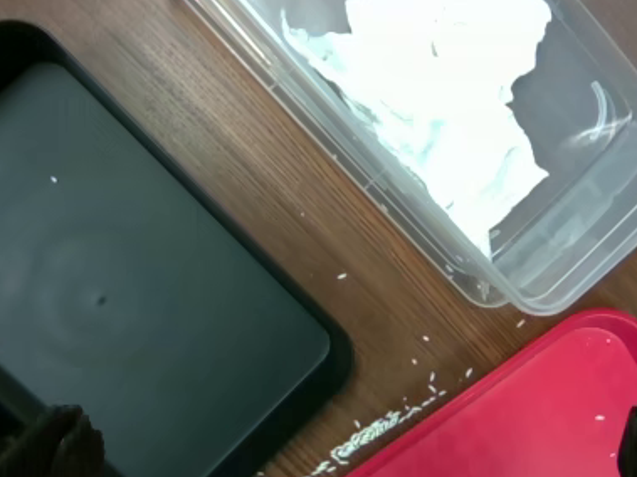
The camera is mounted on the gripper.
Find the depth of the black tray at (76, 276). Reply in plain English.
Roughly 33 centimeters from the viewpoint.
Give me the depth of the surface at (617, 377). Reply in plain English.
Maybe 36 centimeters.
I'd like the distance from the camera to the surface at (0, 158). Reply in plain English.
33 centimeters.
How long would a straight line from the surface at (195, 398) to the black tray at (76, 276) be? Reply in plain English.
Somewhere around 10 centimeters.
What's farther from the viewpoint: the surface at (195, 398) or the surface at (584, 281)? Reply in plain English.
The surface at (195, 398), I'd say.
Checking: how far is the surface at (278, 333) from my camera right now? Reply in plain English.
It's 34 centimeters away.
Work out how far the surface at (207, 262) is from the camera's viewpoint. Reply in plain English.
Around 34 centimeters.
